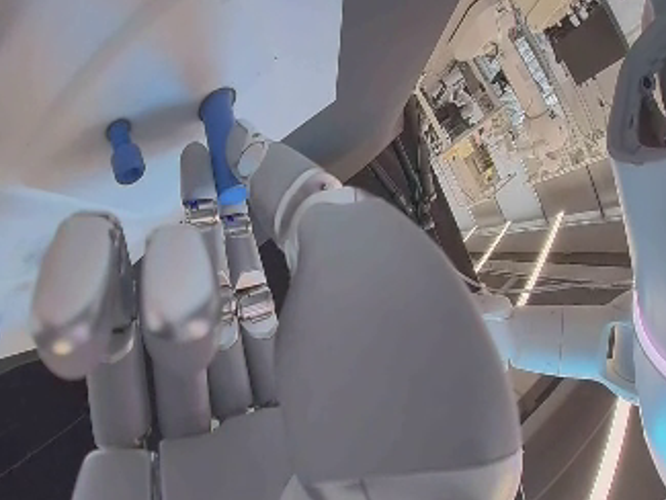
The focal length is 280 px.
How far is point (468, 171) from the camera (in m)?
2.89
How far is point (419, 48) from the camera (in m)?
0.25
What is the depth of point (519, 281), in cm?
350.1
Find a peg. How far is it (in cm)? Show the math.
Location: (126, 150)
Opposite edges: (116, 119), (132, 182)
Size in pixels = sqrt((132 - 116)^2 + (182 - 119)^2) = 65 px
True size ≈ 2.4 cm
Depth = focal length * true size / size in pixels = 280 * 2.4 / 65 = 10.3 cm
